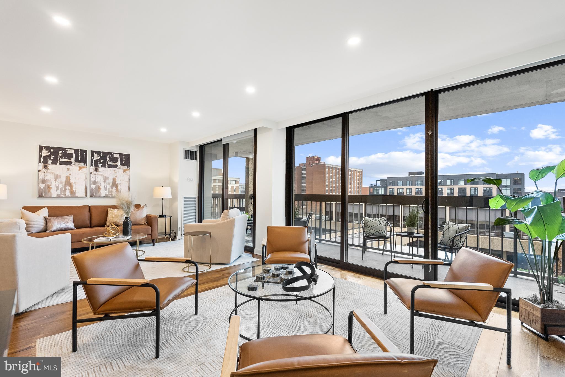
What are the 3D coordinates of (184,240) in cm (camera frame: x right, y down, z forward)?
(-170, 91, 465)

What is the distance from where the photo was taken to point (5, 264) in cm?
241

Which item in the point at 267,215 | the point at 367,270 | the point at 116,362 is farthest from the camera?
the point at 267,215

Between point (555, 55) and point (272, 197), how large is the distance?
150 inches

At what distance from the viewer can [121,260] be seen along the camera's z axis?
231 cm

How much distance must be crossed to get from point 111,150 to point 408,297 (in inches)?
263

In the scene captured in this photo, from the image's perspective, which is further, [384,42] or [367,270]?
[367,270]

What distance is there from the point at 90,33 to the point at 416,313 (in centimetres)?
345

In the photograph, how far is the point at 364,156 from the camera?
4020 millimetres

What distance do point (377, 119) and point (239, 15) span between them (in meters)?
2.51

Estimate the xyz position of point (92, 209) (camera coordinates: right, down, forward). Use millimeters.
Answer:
(-4038, 439, 5715)

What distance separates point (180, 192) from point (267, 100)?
3937mm

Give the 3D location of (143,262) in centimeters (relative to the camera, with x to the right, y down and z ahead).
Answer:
(-237, 126, 459)

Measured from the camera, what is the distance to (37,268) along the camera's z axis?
268cm

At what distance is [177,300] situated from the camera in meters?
2.89

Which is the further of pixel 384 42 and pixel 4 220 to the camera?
pixel 4 220

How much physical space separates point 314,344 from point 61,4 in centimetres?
280

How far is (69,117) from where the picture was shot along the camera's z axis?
15.8 ft

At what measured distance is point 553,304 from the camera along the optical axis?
2.19 meters

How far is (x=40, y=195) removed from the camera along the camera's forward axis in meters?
5.36

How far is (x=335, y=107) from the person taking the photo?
417cm

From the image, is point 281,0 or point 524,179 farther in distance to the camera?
point 524,179

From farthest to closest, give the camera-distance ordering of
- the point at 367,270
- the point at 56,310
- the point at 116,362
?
the point at 367,270
the point at 56,310
the point at 116,362
